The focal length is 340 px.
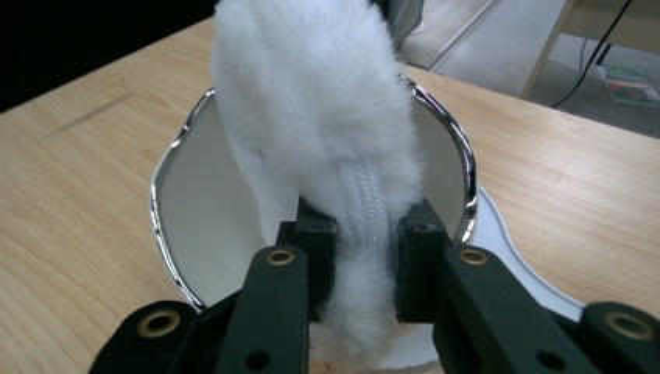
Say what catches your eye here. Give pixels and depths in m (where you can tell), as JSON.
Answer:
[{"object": "chrome-rimmed white shell", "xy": [182, 211], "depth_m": 0.143}, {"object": "wooden table", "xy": [69, 179], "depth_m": 0.262}, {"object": "white fluffy strap", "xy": [319, 117]}]

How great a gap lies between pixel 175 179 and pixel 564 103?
1.657 metres

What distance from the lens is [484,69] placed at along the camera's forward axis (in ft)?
5.222

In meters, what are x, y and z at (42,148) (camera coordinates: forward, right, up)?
(0.288, -0.245, 0.032)

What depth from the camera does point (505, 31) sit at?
6.094 ft

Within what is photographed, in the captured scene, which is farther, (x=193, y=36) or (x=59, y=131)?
(x=193, y=36)

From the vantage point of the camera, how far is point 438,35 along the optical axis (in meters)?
1.838

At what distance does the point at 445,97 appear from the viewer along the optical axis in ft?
1.080

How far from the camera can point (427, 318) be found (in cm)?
8.1

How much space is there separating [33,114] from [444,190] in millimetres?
389

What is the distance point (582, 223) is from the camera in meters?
0.227

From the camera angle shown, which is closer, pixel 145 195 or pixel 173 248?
pixel 173 248

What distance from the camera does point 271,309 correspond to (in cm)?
5.6

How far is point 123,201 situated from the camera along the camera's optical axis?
24.7 cm

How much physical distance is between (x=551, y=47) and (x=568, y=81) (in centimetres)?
43.6

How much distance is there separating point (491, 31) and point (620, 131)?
6.161ft

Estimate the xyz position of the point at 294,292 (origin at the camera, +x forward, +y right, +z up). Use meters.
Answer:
(0.060, -0.006, -0.019)

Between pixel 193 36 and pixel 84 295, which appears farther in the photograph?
pixel 193 36
